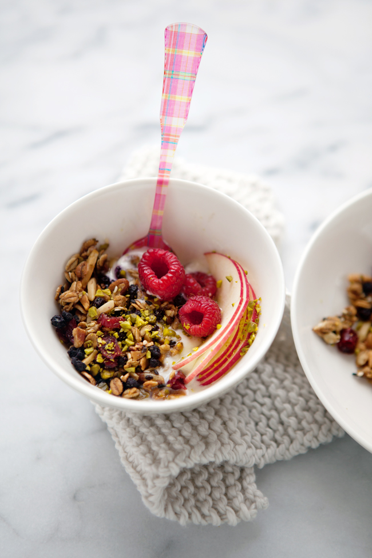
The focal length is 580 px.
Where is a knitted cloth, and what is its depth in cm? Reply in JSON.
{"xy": [230, 422], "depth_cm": 31.3}
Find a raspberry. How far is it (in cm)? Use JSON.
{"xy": [161, 273], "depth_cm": 31.3}
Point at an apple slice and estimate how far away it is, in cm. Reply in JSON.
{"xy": [225, 301], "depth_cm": 30.6}
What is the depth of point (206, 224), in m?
0.315
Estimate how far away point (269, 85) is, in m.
0.426
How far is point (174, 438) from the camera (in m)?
0.300
